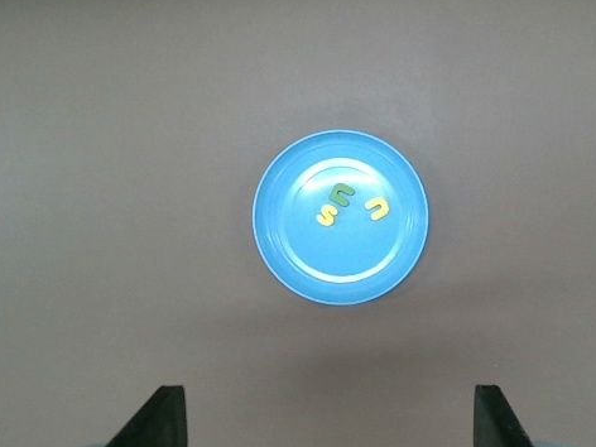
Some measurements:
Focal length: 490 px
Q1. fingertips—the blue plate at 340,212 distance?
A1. The gap is 0.407 m.

